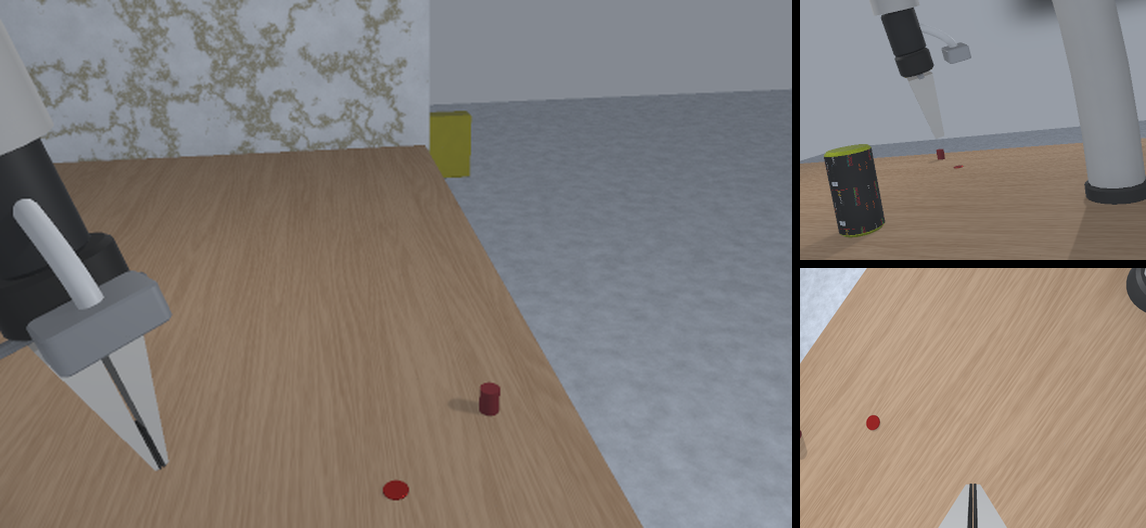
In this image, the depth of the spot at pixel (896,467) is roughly 243mm.
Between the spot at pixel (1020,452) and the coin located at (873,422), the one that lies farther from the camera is the coin located at (873,422).
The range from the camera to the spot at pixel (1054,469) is 203mm.
